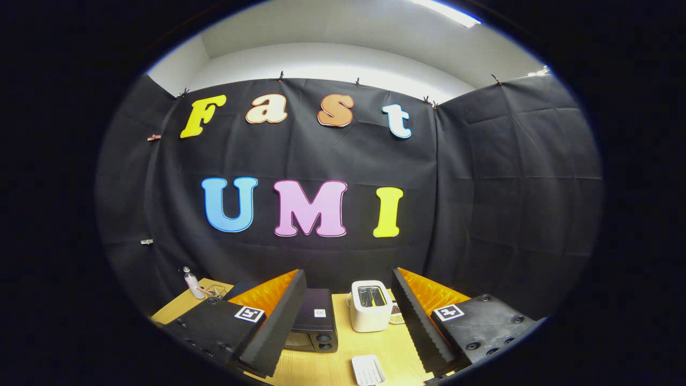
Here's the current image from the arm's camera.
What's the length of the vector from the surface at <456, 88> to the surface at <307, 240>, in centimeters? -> 195.0 cm
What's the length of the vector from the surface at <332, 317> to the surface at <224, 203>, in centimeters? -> 75.9 cm
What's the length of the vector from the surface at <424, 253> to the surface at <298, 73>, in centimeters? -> 156.1 cm
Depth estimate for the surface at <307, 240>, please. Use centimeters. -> 82.4 cm
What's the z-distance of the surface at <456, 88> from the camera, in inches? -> 43.2 in
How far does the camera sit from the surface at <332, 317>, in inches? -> 13.5 in
